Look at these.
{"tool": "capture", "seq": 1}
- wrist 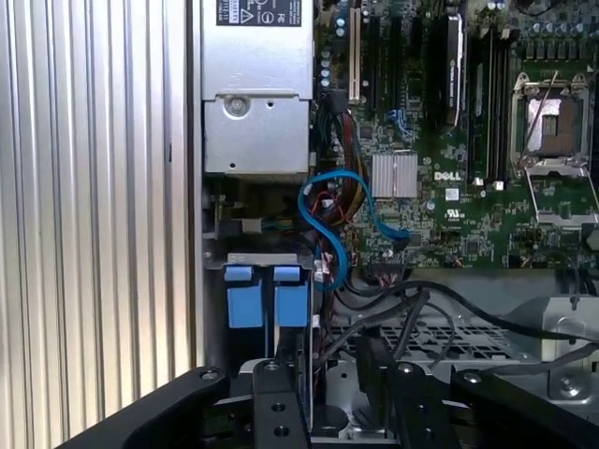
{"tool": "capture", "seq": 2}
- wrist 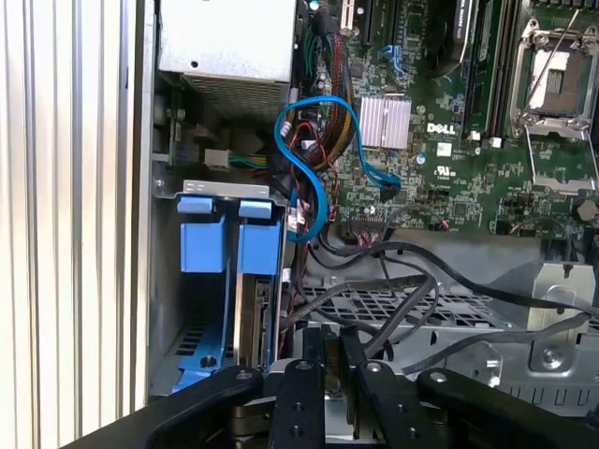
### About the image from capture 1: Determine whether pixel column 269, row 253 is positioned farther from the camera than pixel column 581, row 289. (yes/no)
No

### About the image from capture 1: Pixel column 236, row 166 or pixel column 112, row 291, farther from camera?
Pixel column 112, row 291

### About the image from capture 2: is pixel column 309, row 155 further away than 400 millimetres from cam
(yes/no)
No

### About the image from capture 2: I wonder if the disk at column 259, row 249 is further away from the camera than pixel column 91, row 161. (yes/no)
No

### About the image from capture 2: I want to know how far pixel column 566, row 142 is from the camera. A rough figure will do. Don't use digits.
Three hundred forty millimetres

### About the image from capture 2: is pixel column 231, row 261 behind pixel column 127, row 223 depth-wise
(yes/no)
No

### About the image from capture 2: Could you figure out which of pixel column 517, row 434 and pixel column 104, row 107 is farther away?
Pixel column 104, row 107

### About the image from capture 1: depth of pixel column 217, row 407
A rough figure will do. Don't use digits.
One hundred five millimetres

